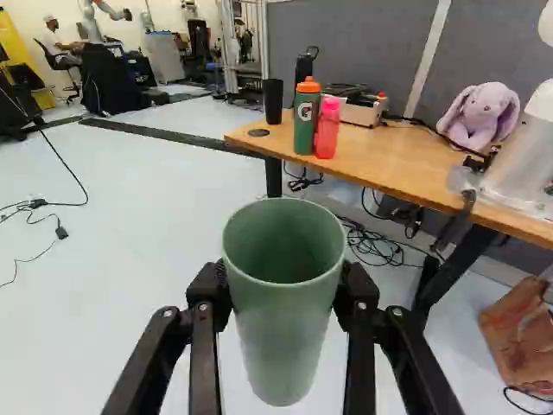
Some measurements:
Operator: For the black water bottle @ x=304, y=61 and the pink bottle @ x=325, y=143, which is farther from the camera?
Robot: the black water bottle
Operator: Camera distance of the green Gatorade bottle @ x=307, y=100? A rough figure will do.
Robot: approximately 22 inches
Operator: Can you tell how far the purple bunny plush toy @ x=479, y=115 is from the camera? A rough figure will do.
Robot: approximately 24 inches
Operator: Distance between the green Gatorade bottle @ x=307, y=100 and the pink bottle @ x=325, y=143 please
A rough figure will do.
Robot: approximately 5 inches
